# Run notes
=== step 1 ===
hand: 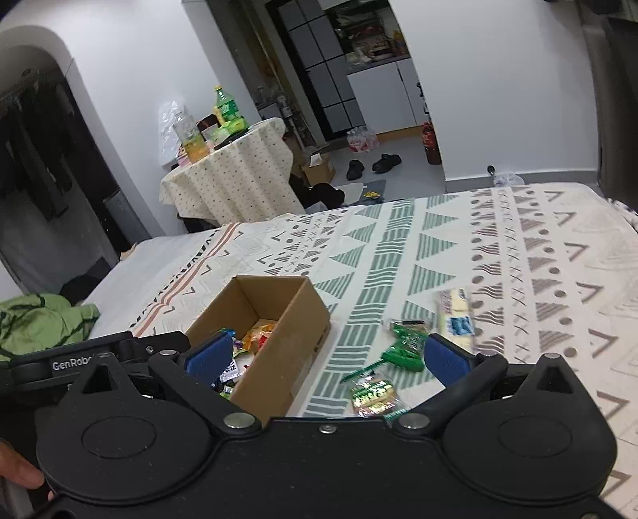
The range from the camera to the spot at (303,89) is 302 cm.
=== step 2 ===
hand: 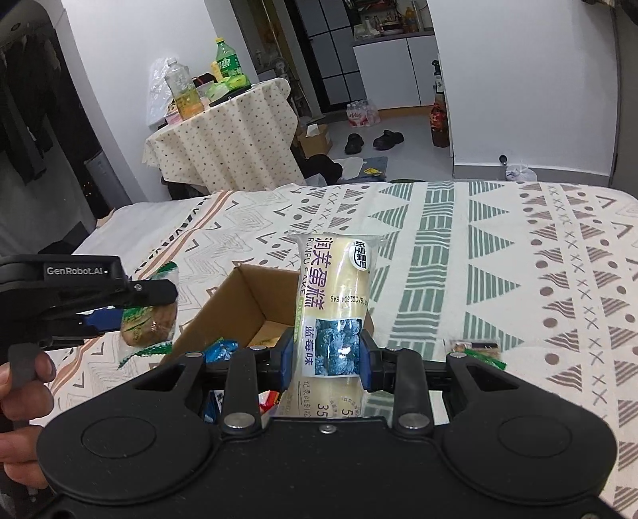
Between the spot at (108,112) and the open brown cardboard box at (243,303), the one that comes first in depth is the open brown cardboard box at (243,303).
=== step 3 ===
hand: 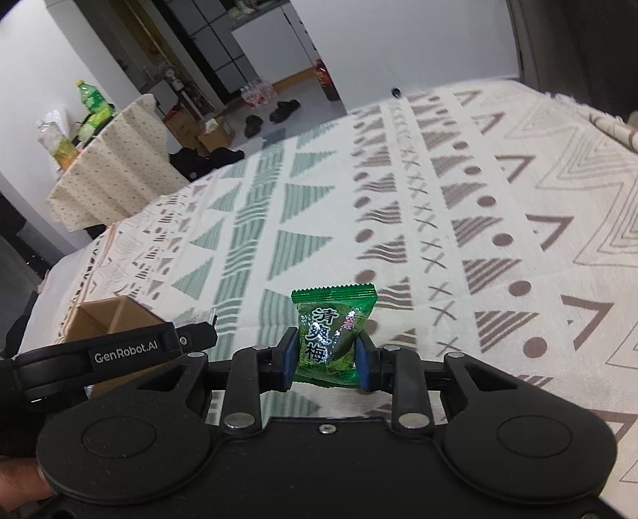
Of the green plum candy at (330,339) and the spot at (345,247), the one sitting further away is the spot at (345,247).
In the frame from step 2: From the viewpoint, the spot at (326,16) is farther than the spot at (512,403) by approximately 225 cm.
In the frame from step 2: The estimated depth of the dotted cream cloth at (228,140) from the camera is 84 cm.
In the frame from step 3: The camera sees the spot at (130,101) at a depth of 131 cm.
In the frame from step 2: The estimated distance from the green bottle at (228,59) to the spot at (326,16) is 235 cm.
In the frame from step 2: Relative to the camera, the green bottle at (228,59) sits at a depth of 85 cm.
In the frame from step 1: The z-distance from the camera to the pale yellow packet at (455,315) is 33 cm.
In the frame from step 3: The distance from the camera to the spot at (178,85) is 237 cm.
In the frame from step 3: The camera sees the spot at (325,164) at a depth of 39 cm.
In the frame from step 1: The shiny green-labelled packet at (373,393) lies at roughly 30 cm from the camera.
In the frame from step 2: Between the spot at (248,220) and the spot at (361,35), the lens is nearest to the spot at (248,220).
